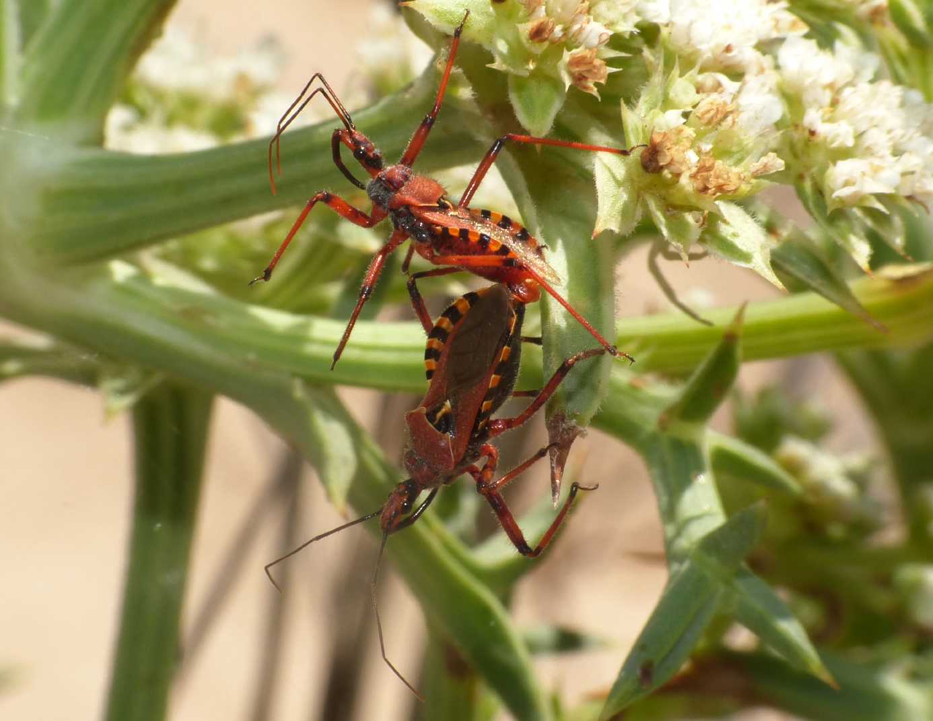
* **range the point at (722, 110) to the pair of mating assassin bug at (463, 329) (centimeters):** 2
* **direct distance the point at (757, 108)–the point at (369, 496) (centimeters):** 3
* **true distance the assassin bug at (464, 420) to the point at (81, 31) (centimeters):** 3
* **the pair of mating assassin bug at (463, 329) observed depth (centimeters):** 9
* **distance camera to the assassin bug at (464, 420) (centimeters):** 10
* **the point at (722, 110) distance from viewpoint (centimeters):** 8
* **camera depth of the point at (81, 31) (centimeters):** 10
